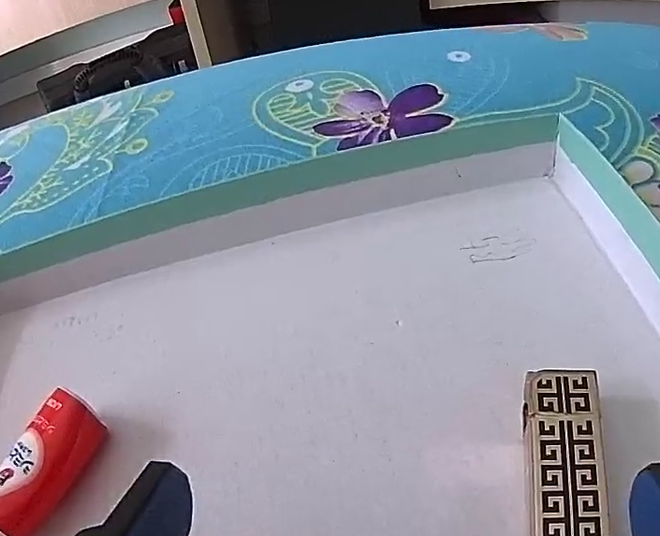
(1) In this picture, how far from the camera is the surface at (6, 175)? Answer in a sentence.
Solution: The camera is separated from the surface at (6, 175) by 0.321 metres.
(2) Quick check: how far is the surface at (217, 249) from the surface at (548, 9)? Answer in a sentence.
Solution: The distance from the surface at (217, 249) to the surface at (548, 9) is 1.357 metres.
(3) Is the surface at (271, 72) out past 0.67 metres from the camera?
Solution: Nope
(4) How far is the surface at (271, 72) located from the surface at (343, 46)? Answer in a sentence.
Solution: The vector from the surface at (271, 72) to the surface at (343, 46) has a length of 0.050 metres.
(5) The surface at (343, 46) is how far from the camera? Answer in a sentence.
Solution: As far as I can tell, the surface at (343, 46) is 0.345 metres from the camera.
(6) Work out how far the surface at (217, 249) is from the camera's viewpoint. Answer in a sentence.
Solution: The depth of the surface at (217, 249) is 0.238 metres.
